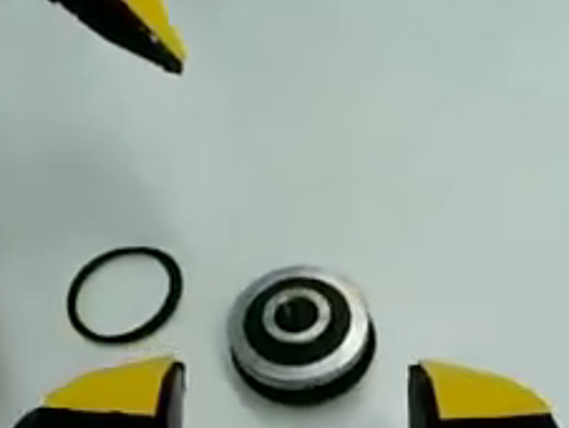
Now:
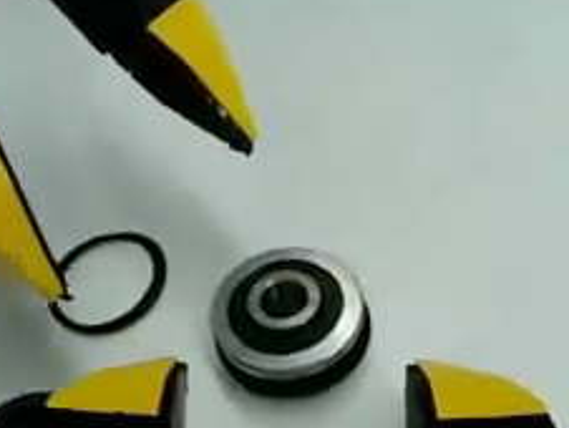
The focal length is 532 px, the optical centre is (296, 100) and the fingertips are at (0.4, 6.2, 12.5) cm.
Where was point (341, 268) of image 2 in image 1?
[348, 286]
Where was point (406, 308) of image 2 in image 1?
[408, 321]
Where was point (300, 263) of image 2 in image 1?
[311, 281]
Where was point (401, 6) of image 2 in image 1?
[402, 23]
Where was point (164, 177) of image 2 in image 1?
[173, 184]
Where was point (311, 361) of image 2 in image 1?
[321, 373]
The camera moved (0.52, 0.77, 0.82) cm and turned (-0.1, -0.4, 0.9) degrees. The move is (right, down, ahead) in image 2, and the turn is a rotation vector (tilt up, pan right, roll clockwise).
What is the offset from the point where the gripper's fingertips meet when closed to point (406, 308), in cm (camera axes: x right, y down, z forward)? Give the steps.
Match in image 1: (408, 321)
Lens distortion: too large to triangulate
Estimated depth ≈ 14.8 cm
Right of the camera ≈ 3.3 cm
Down from the camera ≈ 6.2 cm
From the fingertips = (right, down, depth) - fingertips = (3.3, 6.2, 14.8) - (0.4, 6.2, 12.5) = (2.9, 0.0, 2.3) cm
Between the fingers? no
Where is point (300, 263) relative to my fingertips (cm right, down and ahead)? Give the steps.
Match in image 1: (311, 281)
Lens distortion: small
Corrected for the turn = (311, 281) rotated by (0.1, 0.4, -0.9) degrees = (318, 280)
Parallax in x = 318 - 300 = 18 px
Pixels from centre = 318 - 296 = 22 px
Depth = (focal length × move right - pixels from centre × move ahead) / parallax = (532 × 0.52 - 22 × 0.82) / 18 = (276.64 - 18.04) / 18 = 258.6 / 18 = 14.4 cm
Right of the camera ≈ 0.1 cm
Down from the camera ≈ 4.6 cm
From the fingertips = (right, down, depth) - fingertips = (0.1, 4.6, 14.4) - (0.4, 6.2, 12.5) = (-0.3, -1.6, 1.9) cm
Between the fingers? no
